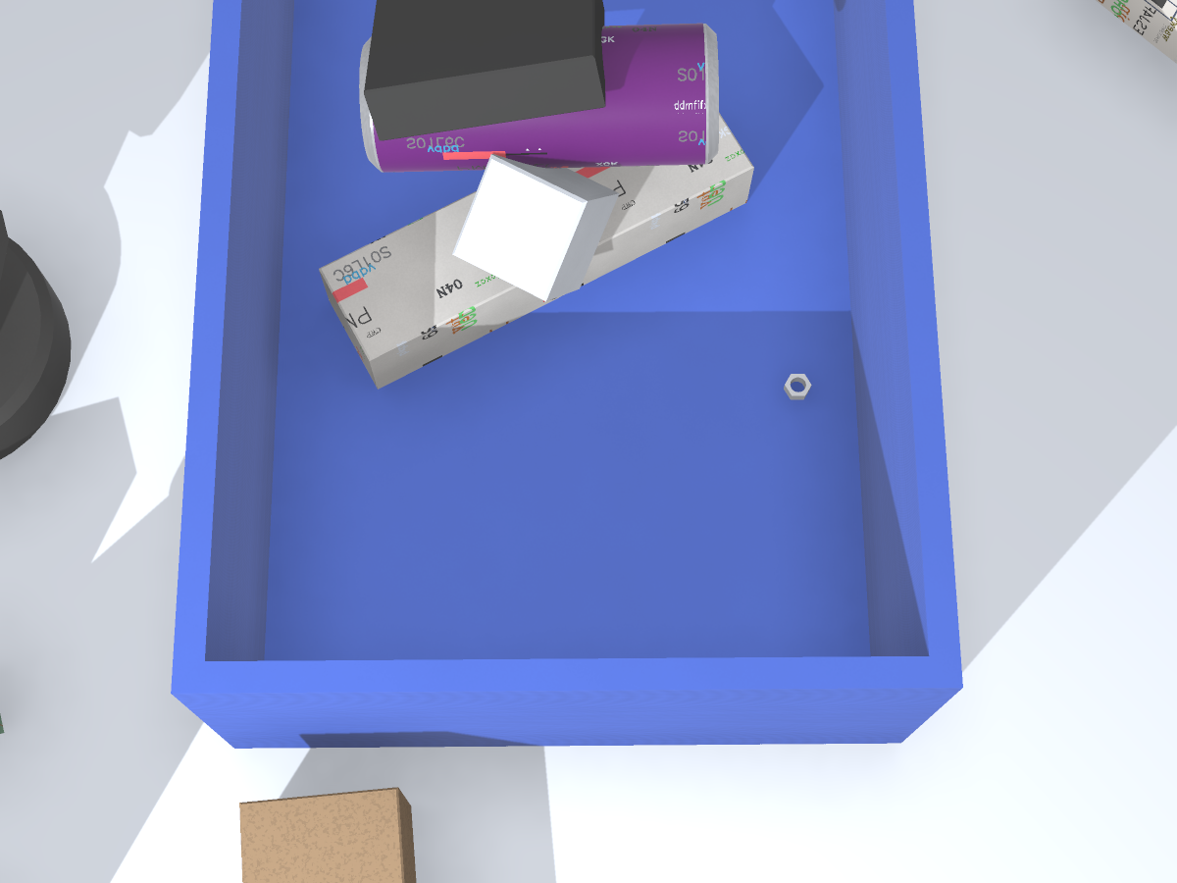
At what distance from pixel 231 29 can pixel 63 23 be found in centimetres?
17.3

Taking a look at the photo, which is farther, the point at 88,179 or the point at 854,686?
the point at 88,179

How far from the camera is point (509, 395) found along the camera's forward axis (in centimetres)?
76.0

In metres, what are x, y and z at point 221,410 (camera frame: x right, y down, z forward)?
(-0.127, -0.011, 0.638)

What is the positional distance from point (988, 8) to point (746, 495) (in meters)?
0.25

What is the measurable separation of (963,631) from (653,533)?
12.9 centimetres

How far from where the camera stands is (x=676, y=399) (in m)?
0.76

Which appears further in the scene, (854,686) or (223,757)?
(223,757)

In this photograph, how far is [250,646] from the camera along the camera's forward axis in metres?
0.69

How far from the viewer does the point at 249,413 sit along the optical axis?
2.280ft

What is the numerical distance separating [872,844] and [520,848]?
0.444 ft

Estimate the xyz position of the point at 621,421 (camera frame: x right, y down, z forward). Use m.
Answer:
(0.014, -0.008, 0.757)

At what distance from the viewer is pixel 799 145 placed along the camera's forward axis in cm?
79.7

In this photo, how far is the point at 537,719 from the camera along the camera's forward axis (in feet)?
2.16

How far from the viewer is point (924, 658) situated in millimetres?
609

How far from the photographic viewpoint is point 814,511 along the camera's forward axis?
74.6cm

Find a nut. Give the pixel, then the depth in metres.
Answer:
[801, 380], 0.760 metres

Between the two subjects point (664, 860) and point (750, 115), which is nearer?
point (664, 860)
